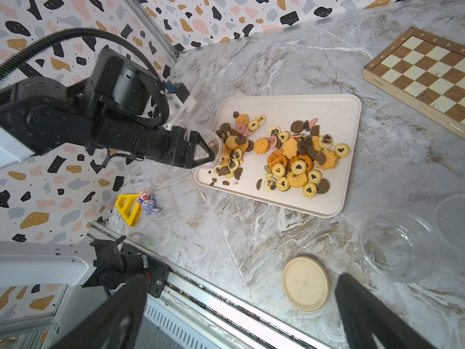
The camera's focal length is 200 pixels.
If this photo were flipped left-to-right, on which side would the beige round lid appear, right or left?
Left.
Pushing the beige round lid rightward: does that bring it nearer the image centre?
No.
